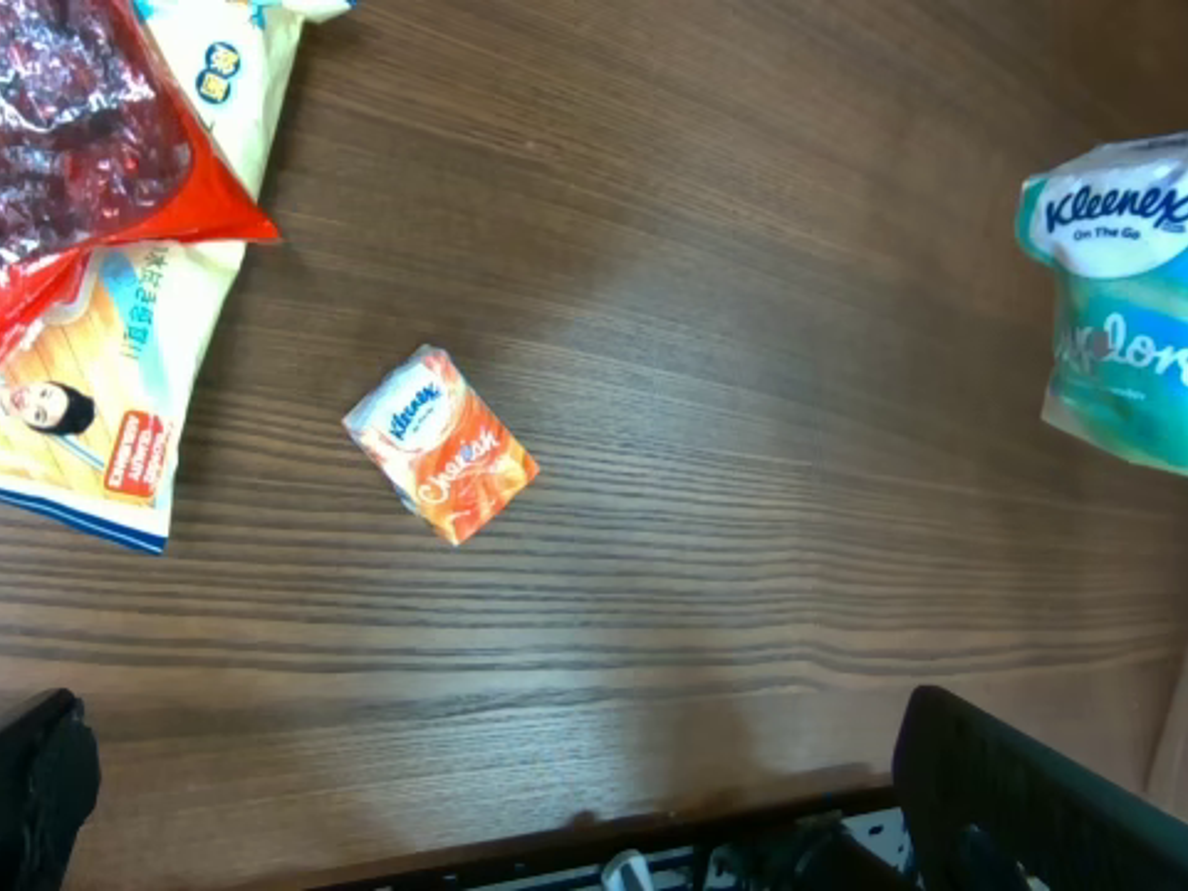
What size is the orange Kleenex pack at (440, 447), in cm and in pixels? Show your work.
True size ~ 7.4 cm
Edge pixels: (386, 380), (495, 514)
Apparent size = sqrt((495 - 386)**2 + (514 - 380)**2) = 173 px
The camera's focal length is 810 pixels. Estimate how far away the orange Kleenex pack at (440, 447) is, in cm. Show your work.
Distance from the camera = focal length * true size / apparent size = 810 * 7.4 / 173 = 34.6 cm
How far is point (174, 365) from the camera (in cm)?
27.0
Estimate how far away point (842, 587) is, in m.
0.516
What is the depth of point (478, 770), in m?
0.409
